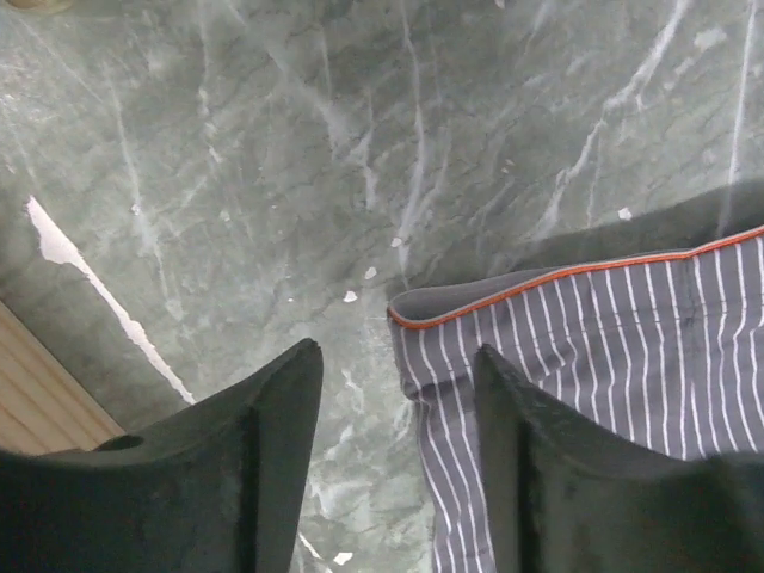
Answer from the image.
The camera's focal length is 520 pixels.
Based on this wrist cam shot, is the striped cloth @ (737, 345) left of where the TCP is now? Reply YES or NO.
NO
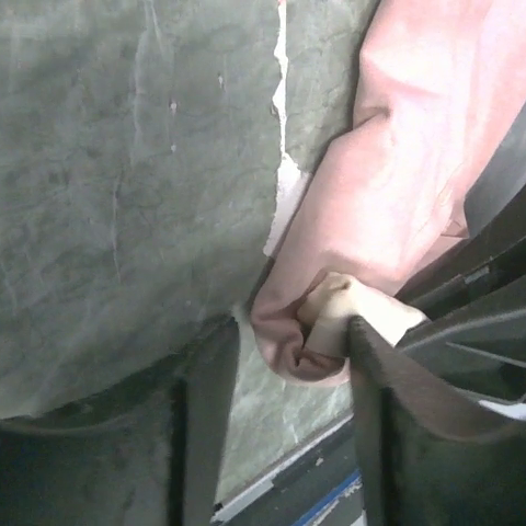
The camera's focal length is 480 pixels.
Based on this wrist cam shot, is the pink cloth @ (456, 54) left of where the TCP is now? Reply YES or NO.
NO
